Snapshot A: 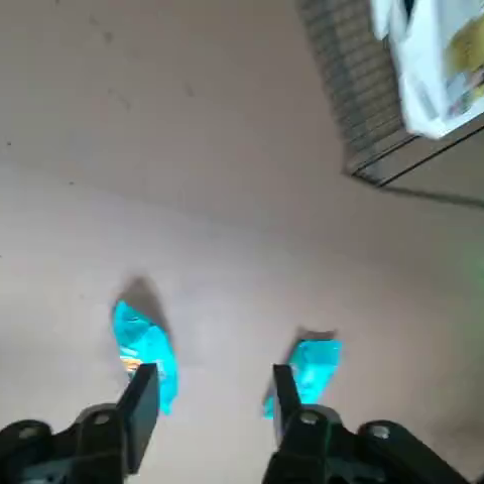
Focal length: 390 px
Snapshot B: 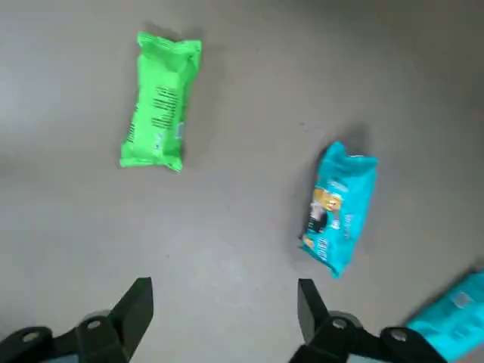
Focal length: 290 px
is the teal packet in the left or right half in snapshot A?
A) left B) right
A

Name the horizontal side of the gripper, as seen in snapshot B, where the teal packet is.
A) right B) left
A

